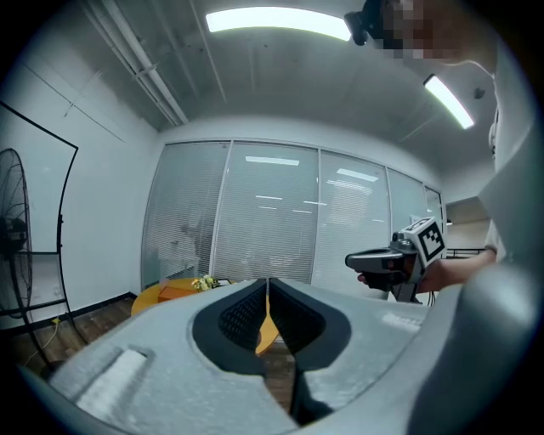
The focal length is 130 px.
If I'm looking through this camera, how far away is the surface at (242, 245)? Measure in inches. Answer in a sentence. The surface at (242, 245) appears at a camera distance of 53.2 in.
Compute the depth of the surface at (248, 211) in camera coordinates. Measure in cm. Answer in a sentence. Relative to the camera, the surface at (248, 211) sits at a depth of 140.0 cm.
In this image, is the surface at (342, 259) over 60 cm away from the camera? yes
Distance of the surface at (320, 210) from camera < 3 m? yes
